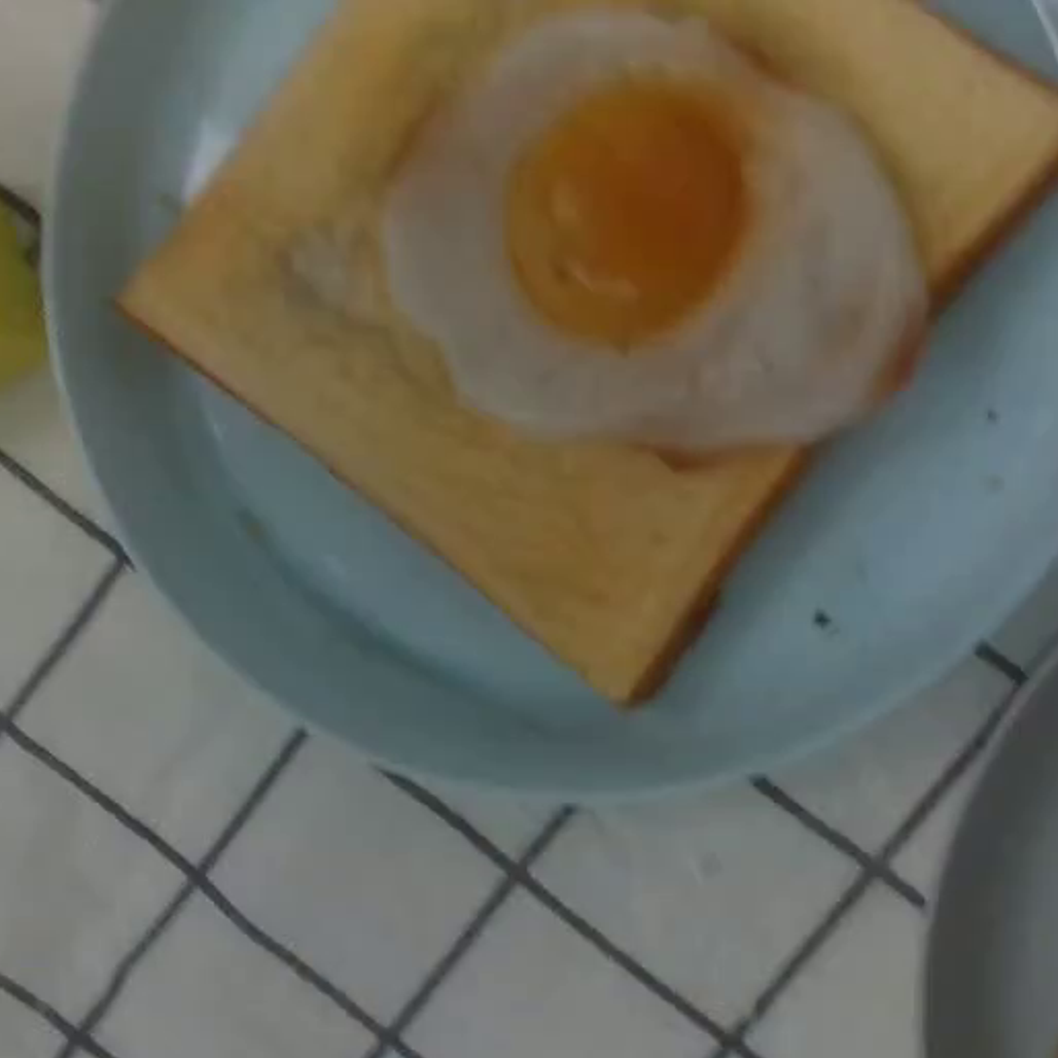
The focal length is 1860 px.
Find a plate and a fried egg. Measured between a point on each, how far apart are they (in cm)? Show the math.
Plate: pixel (935, 507), depth ≈ 30.6 cm
Fried egg: pixel (651, 266), depth ≈ 29.1 cm
Difference across the image ≈ 5.9 cm
Depth difference = 30.6 − 29.1 = 1.5 cm
Distance = √(difference across the image² + depth difference²) = √(5.9² + 1.5²) = 6.1 cm
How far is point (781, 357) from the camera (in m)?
0.287
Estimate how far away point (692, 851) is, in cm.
32.0
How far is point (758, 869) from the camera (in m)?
0.318
